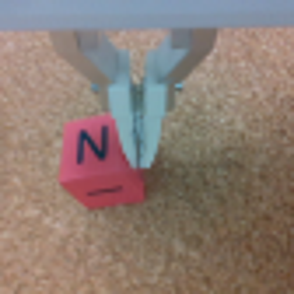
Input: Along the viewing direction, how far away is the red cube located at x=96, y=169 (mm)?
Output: 161 millimeters
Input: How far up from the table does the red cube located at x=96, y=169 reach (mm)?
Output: 48 millimeters
